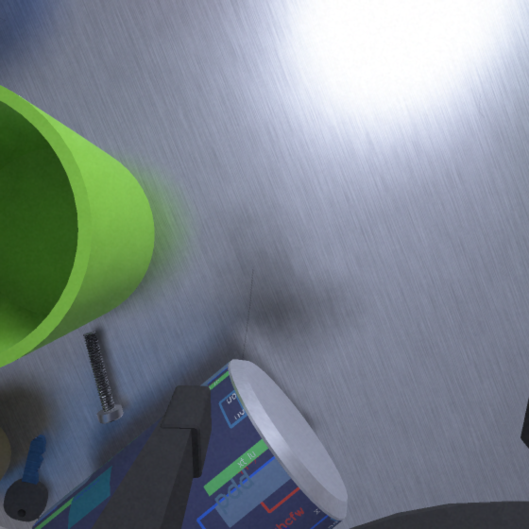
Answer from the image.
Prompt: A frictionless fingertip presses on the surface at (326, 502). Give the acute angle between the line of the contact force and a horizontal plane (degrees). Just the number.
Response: 40

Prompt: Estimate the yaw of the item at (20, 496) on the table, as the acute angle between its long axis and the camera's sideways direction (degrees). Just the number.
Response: 76

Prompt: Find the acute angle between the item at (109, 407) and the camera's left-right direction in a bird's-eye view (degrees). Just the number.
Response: 77

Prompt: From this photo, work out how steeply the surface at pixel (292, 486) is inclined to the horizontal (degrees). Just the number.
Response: 1

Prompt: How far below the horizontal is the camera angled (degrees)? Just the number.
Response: 86

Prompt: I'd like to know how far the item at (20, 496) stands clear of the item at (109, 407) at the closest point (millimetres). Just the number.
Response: 30

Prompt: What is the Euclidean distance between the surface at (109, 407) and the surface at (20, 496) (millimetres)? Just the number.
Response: 63

